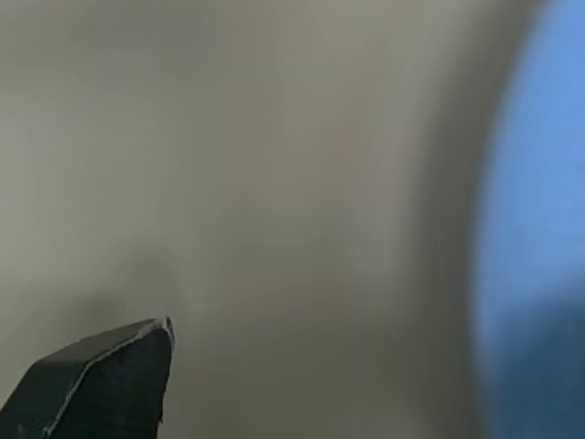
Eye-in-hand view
Input: Find the distance between point [307, 200] and point [553, 350]. In centimetres, please. Leave out the unit.
Output: 4.6
Input: For this image, determine the depth of point [307, 200]. In centimetres, please. Leave out the unit.
Output: 11.3
Input: At what distance from the camera does point [77, 370] appear, in centimetres? Leave out the unit.
Output: 7.4
Input: How far is point [378, 243] from where the picture was taken, in centimetres? Leave out the unit.
Output: 11.1
Input: Range to point [300, 170], in centimetres? Leave out the unit.
Output: 11.4
